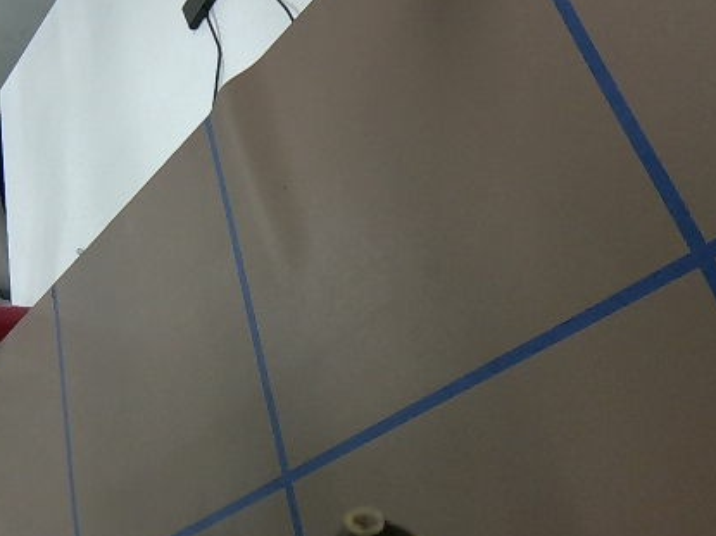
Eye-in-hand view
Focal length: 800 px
Query: In this picture, how far from the camera is point (344, 255)?
Result: ~67.8 centimetres
Query: In this picture, how far from the camera is point (78, 398)?
Result: ~100.4 centimetres
Query: In this picture, how far from the camera is point (515, 257)?
Result: ~55.3 centimetres
Query: In this picture, how far from the camera is point (535, 378)?
Result: ~53.0 centimetres
Query: In this picture, how far from the camera is point (642, 11)?
Result: ~50.2 centimetres
Query: In this picture, how far from the camera is point (342, 78)?
Result: ~70.6 centimetres
